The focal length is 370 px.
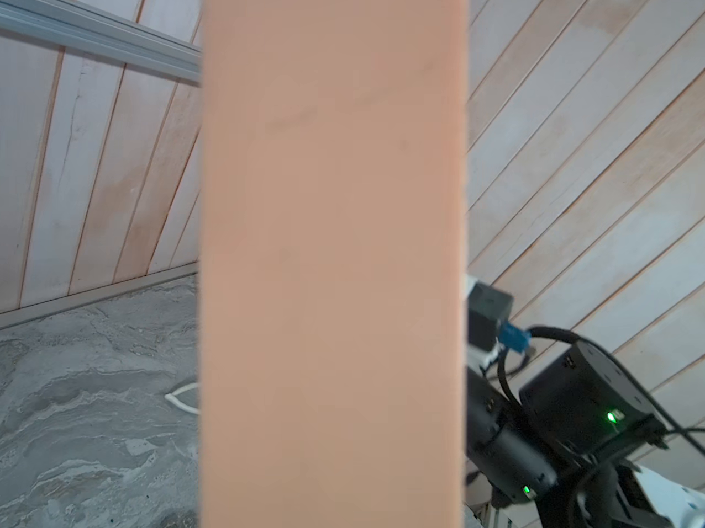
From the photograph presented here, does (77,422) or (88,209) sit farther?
(88,209)

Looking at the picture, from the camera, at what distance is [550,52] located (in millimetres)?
610

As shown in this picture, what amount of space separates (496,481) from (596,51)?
60.4cm

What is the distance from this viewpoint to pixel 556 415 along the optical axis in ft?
0.92

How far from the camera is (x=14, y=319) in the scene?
1.505ft

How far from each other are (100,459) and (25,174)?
1.022 feet

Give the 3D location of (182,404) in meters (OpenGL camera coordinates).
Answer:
(-0.242, -0.186, -0.515)

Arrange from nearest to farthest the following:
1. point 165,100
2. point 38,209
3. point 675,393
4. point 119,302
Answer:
point 38,209 < point 165,100 < point 119,302 < point 675,393

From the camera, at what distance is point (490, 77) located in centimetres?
64.9

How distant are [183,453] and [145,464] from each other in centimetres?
4.6

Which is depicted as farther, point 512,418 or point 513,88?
point 513,88

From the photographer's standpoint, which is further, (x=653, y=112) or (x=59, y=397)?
(x=653, y=112)

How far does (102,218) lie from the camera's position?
496 mm

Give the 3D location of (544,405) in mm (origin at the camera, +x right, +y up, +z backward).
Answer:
(138, -96, -285)

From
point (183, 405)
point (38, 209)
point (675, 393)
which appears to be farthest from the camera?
point (675, 393)

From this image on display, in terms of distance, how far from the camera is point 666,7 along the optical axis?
21.60 inches

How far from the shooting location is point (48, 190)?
40.6 cm

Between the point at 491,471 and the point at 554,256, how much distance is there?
1.525 feet

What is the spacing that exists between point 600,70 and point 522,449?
567 mm

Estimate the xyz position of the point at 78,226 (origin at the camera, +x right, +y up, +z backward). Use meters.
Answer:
(-0.369, 0.048, -0.472)

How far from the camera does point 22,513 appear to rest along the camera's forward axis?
13.60 inches

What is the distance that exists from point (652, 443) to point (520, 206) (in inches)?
18.30

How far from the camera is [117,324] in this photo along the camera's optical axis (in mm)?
537
